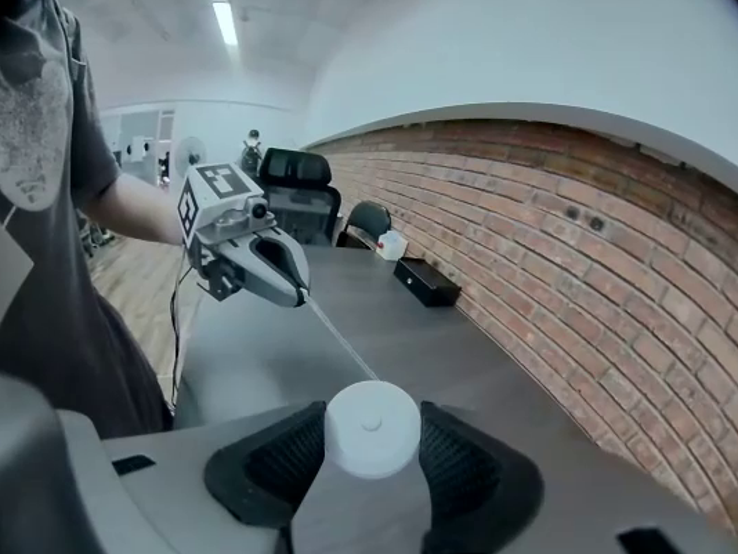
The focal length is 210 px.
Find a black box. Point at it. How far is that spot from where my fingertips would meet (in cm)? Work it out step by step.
Where the fingertips would meet: pixel (363, 398), depth ~ 10.7 cm
Black box: pixel (416, 272), depth ~ 76.3 cm
Ahead = object depth - fingertip depth = 76.3 - 10.7 = 65.6 cm
Right of the fingertips ~ 15.8 cm
Down from the fingertips ~ -15.8 cm
Total distance = sqrt(ahead**2 + right**2 + down**2) = sqrt(65.6**2 + 15.8**2 + (-15.8)**2) = 69.3 cm
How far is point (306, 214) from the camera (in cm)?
99.0
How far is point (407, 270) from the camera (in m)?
0.79
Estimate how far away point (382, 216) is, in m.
1.13
